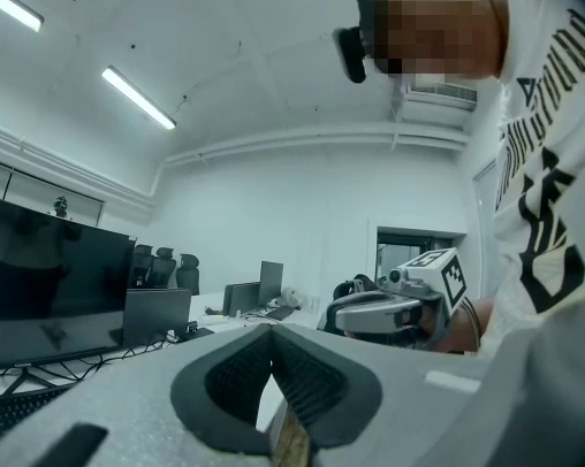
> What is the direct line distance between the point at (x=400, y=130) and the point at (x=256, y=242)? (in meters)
2.317 meters
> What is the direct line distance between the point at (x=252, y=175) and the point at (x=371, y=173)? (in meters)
1.733 meters
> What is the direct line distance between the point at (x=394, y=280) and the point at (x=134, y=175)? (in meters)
4.241 meters
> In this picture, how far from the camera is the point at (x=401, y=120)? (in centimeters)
187.8 centimeters
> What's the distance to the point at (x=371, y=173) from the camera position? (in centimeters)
219.8 centimeters
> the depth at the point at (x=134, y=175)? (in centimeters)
258.3 centimeters
